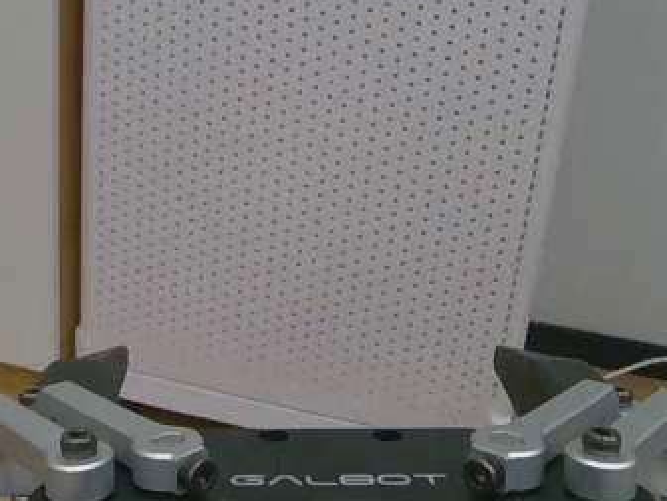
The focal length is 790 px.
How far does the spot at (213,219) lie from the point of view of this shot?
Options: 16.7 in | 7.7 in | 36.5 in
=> 36.5 in
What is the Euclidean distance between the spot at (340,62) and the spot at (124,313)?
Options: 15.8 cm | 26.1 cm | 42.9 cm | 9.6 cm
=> 42.9 cm
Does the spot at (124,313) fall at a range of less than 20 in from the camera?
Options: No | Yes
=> No
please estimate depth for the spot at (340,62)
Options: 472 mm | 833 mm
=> 833 mm
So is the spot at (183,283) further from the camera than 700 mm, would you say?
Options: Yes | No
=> Yes
